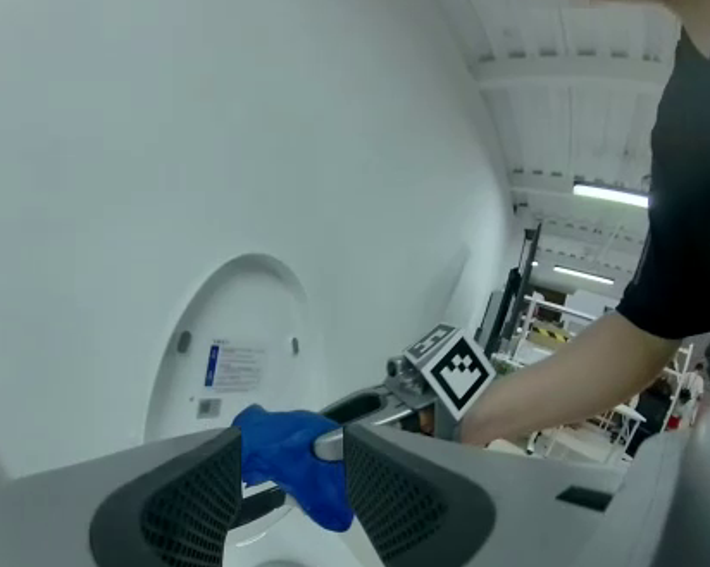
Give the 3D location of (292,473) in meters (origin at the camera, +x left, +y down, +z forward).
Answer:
(0.052, 0.178, 0.204)

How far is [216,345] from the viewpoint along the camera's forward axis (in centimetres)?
39.7

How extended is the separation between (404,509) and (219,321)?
414mm

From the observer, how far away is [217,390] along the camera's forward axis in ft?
1.310

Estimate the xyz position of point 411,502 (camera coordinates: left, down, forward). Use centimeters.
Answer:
(-2.2, 7.2, 7.1)

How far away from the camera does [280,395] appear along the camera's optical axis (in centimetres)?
52.8

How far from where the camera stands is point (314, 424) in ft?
0.776

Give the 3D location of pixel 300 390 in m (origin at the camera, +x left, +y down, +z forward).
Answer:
(0.123, 0.255, 0.576)

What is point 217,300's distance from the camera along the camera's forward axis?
39.8 centimetres

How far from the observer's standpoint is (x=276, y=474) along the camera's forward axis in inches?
7.92

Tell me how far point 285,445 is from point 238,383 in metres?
0.274

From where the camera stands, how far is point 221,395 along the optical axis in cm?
40.5

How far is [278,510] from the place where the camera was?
0.419 meters

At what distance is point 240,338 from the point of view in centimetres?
43.9
